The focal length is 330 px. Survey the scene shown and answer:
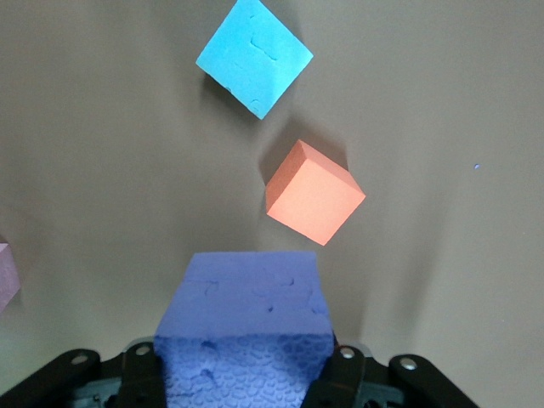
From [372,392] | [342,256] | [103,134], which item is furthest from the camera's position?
[342,256]

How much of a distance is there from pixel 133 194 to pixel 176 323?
0.834 feet

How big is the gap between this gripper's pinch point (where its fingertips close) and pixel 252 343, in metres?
0.063

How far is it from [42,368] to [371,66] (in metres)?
0.298

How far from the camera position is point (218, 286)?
0.130 meters

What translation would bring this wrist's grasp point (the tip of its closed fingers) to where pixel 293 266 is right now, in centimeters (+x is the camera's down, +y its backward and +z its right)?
(-3.6, 1.7, 1.9)

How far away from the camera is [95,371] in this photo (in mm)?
107

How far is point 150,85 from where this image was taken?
0.946 ft

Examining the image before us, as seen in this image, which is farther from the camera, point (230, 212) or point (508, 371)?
point (508, 371)

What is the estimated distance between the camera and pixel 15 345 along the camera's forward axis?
0.421 meters

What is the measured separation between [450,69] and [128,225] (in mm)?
347

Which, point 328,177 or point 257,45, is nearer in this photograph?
point 257,45

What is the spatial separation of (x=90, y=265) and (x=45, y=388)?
12.36 inches

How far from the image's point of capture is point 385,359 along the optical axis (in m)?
0.452

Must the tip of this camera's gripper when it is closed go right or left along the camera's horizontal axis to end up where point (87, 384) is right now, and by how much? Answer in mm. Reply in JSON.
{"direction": "left", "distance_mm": 48}

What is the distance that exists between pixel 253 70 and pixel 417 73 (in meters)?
0.155

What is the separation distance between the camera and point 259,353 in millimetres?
105

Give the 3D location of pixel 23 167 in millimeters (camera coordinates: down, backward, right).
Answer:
(-40, -317, -244)

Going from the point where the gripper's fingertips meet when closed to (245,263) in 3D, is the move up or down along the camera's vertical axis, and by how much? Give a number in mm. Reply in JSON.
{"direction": "up", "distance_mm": 37}

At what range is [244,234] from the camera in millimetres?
358

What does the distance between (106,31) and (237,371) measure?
28.6cm

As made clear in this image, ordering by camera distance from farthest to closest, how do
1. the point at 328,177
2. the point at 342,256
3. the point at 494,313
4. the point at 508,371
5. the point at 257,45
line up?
1. the point at 508,371
2. the point at 494,313
3. the point at 342,256
4. the point at 328,177
5. the point at 257,45

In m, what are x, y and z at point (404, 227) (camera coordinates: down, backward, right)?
(0.022, -0.360, 0.142)

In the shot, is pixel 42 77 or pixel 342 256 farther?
pixel 342 256

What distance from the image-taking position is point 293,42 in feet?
0.735

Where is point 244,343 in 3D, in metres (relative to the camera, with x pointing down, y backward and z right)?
(0.043, -0.104, -0.010)

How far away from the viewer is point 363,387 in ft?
0.333
